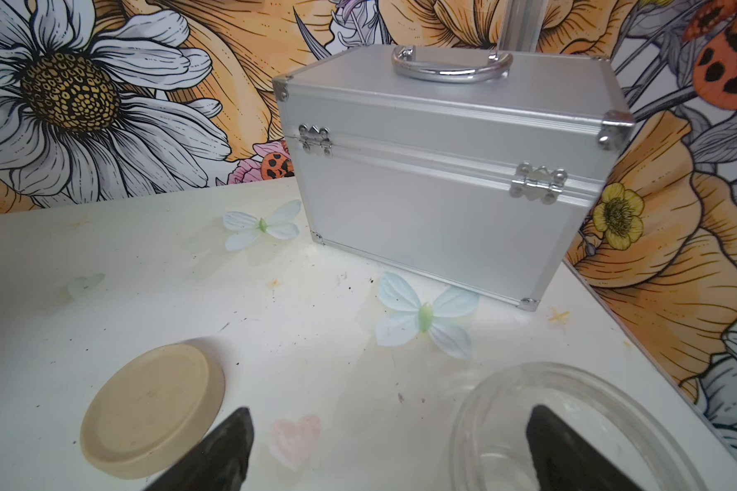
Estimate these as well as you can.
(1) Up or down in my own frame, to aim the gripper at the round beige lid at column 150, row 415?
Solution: down
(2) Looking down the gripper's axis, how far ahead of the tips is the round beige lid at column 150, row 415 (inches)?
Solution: 2.6 inches
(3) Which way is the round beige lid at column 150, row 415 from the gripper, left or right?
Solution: left
